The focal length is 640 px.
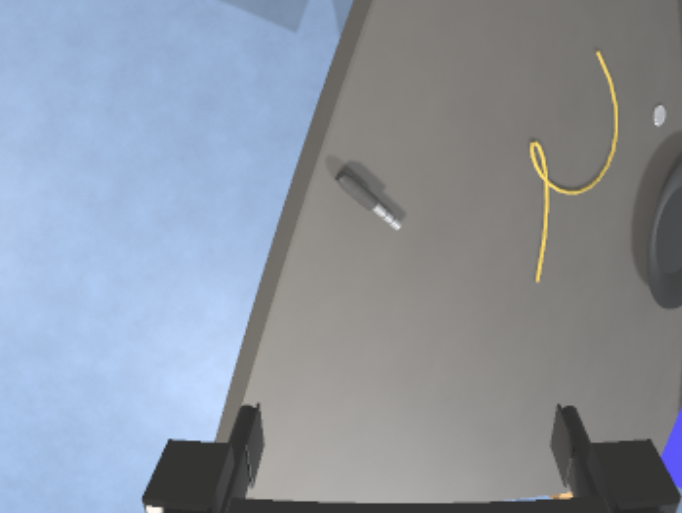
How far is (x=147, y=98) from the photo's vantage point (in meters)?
1.05

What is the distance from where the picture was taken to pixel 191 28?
3.464ft

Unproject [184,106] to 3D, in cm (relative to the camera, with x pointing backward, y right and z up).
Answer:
(-108.8, -27.9, 26.4)

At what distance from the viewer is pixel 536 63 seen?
499 mm

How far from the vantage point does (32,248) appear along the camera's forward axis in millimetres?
1010

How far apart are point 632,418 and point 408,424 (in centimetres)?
38.2

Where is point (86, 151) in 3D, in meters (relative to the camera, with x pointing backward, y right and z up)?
(-1.020, -0.433, 0.177)

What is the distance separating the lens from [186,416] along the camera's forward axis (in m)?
1.24

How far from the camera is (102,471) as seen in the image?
1.17 m

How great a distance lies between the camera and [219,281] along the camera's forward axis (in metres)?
1.21

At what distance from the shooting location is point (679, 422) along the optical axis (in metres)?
0.88

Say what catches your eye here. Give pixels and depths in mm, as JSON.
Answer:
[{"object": "plug", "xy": [365, 197], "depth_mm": 432}]
